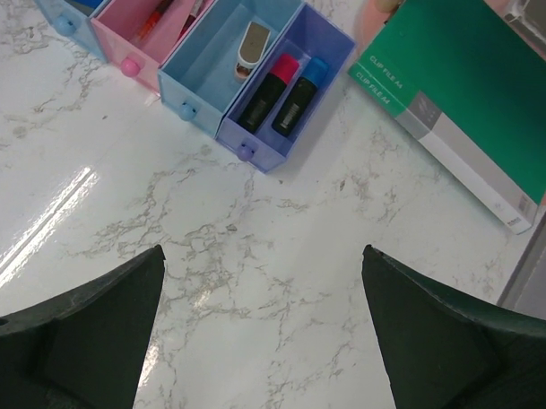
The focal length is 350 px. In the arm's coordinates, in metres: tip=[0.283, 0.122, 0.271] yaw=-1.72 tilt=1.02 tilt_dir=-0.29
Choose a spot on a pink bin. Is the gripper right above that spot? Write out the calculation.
Pink bin: pixel (151, 46)
Where the gripper would land: (212, 255)
Offset right in the image ≈ -0.074 m
Offset up in the image ≈ 0.240 m
Image right, in the arm's axes = (cos(yaw), sin(yaw)) = (cos(-1.72), sin(-1.72)) = (-0.149, -0.989)
Image up, in the arm's axes = (-sin(yaw), cos(yaw)) = (0.989, -0.149)
Move = offset right × image right + offset up × image up = -0.074 × (-0.149, -0.989) + 0.240 × (0.989, -0.149) = (0.248, 0.037) m
Goal = tip + move = (0.283, 0.122) + (0.248, 0.037) = (0.531, 0.159) m
Distance to move = √(0.248² + 0.037²) = 0.251 m
Lined up (within 0.02 m)? 0.251 ≥ 0.02, so no
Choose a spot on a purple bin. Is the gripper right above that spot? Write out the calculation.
Purple bin: pixel (277, 138)
Where the gripper would land: (212, 255)
Offset right in the image ≈ 0.075 m
Offset up in the image ≈ 0.140 m
Image right, in the arm's axes = (cos(yaw), sin(yaw)) = (cos(-1.72), sin(-1.72)) = (-0.149, -0.989)
Image up, in the arm's axes = (-sin(yaw), cos(yaw)) = (0.989, -0.149)
Move = offset right × image right + offset up × image up = 0.075 × (-0.149, -0.989) + 0.140 × (0.989, -0.149) = (0.127, -0.095) m
Goal = tip + move = (0.283, 0.122) + (0.127, -0.095) = (0.410, 0.027) m
Distance to move = √(0.127² + (-0.095)²) = 0.159 m
Lined up (within 0.02 m)? 0.159 ≥ 0.02, so no
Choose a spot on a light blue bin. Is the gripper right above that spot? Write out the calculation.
Light blue bin: pixel (216, 59)
Where the gripper would land: (212, 255)
Offset right in the image ≈ -0.001 m
Offset up in the image ≈ 0.232 m
Image right, in the arm's axes = (cos(yaw), sin(yaw)) = (cos(-1.72), sin(-1.72)) = (-0.149, -0.989)
Image up, in the arm's axes = (-sin(yaw), cos(yaw)) = (0.989, -0.149)
Move = offset right × image right + offset up × image up = -0.001 × (-0.149, -0.989) + 0.232 × (0.989, -0.149) = (0.230, -0.034) m
Goal = tip + move = (0.283, 0.122) + (0.230, -0.034) = (0.513, 0.088) m
Distance to move = √(0.230² + (-0.034)²) = 0.232 m
Lined up (within 0.02 m)? 0.232 ≥ 0.02, so no
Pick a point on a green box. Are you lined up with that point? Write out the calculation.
Green box: pixel (470, 95)
Where the gripper would land: (212, 255)
Offset right in the image ≈ 0.324 m
Offset up in the image ≈ 0.203 m
Image right, in the arm's axes = (cos(yaw), sin(yaw)) = (cos(-1.72), sin(-1.72)) = (-0.149, -0.989)
Image up, in the arm's axes = (-sin(yaw), cos(yaw)) = (0.989, -0.149)
Move = offset right × image right + offset up × image up = 0.324 × (-0.149, -0.989) + 0.203 × (0.989, -0.149) = (0.152, -0.351) m
Goal = tip + move = (0.283, 0.122) + (0.152, -0.351) = (0.435, -0.229) m
Distance to move = √(0.152² + (-0.351)²) = 0.382 m
Lined up (within 0.02 m)? 0.382 ≥ 0.02, so no
